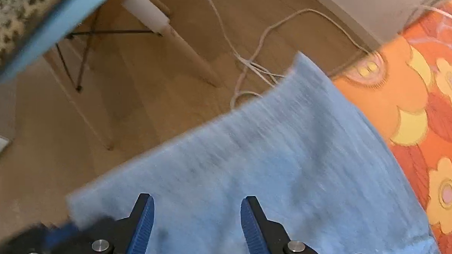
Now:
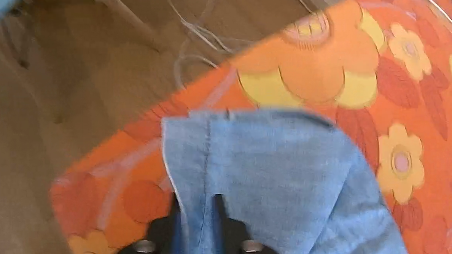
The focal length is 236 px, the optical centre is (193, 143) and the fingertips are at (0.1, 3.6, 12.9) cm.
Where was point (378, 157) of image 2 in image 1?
[428, 192]
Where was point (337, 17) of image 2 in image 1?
[390, 56]
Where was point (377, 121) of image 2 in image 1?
[427, 157]
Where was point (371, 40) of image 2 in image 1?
[420, 77]
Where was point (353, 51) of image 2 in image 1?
[405, 89]
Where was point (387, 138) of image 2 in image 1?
[435, 173]
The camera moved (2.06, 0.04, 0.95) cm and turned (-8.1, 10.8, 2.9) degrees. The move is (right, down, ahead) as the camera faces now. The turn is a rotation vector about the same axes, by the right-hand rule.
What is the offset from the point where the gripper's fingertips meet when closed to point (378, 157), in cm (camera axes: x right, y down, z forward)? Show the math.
Match in image 1: (428, 192)
Lens distortion: too large to triangulate
Depth by eye ≈ 13.5 cm
Right of the camera ≈ 13.7 cm
Down from the camera ≈ 1.1 cm
From the fingertips = (right, down, depth) - fingertips = (13.7, 1.1, 13.5) - (0.1, 3.6, 12.9) = (13.6, -2.5, 0.6) cm
Is that point where the fingertips would close? no
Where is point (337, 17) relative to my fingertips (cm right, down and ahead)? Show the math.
Match in image 1: (390, 56)
Lens distortion: too large to triangulate
Depth by eye ≈ 15.9 cm
Right of the camera ≈ 12.8 cm
Down from the camera ≈ -11.2 cm
From the fingertips = (right, down, depth) - fingertips = (12.8, -11.2, 15.9) - (0.1, 3.6, 12.9) = (12.7, -14.8, 3.0) cm
Is that point where the fingertips would close? no
